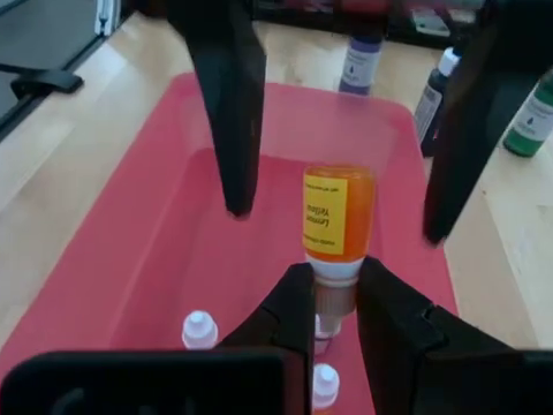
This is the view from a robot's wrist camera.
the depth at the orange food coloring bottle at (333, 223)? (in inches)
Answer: 3.5 inches
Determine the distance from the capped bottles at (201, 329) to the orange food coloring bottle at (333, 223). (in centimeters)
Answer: 11.1 centimeters
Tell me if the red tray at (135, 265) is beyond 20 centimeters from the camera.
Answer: yes
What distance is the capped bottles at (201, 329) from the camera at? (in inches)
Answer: 6.8 inches
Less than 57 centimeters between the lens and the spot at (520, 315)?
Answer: yes
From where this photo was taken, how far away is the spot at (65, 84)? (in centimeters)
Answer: 37.6 centimeters
